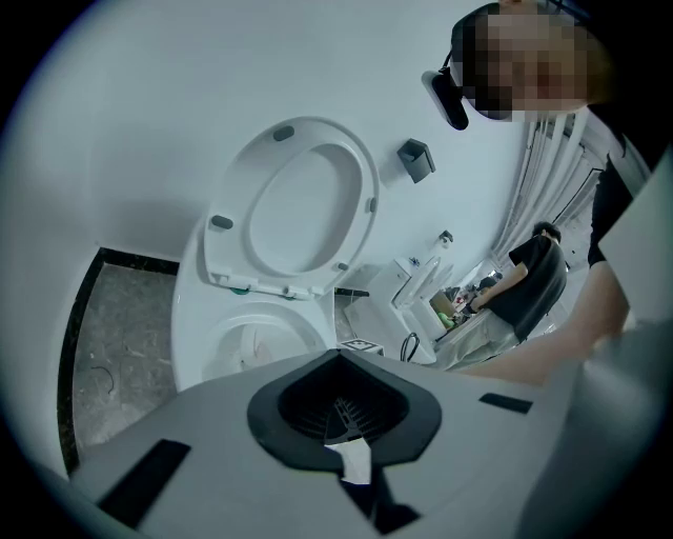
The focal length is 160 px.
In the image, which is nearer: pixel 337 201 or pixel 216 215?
pixel 216 215

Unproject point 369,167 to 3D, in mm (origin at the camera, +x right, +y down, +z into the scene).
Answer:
(81, -245, 332)

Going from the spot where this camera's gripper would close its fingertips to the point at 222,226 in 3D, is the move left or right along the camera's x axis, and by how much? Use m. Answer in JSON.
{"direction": "left", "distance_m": 0.209}

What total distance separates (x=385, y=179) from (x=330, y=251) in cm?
53.3

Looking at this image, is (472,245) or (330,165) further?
(472,245)

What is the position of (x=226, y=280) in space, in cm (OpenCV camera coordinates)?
(-23.4, 1.9, 30.5)

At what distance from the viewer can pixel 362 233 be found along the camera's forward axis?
0.425m

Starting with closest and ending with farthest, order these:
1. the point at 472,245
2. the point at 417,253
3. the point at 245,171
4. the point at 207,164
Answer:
the point at 245,171 < the point at 207,164 < the point at 417,253 < the point at 472,245

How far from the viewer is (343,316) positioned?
48.07 inches

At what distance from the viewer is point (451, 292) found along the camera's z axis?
1.894 metres

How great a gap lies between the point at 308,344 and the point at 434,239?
1435mm

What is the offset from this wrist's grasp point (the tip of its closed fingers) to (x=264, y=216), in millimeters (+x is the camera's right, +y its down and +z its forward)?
(-148, -164, 182)

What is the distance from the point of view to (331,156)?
292 millimetres

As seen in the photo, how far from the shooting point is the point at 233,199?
234mm

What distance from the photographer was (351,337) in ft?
3.689

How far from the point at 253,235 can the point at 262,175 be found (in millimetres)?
114

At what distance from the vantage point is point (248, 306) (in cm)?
36.4

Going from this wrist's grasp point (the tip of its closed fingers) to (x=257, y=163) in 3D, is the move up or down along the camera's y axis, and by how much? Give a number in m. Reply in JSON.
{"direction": "up", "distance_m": 0.236}

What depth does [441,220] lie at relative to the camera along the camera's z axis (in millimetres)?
1142

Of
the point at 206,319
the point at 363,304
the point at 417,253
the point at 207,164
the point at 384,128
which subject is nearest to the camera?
the point at 206,319

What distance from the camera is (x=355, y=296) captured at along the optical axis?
1.229 m

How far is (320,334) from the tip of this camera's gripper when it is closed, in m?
0.353

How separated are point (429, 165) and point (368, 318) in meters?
0.996

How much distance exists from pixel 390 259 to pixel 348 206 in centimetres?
98.9

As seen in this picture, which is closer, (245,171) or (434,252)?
(245,171)

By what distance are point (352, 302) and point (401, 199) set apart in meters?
0.808

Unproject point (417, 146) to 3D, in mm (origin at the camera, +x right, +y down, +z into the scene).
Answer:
(348, -526, 523)
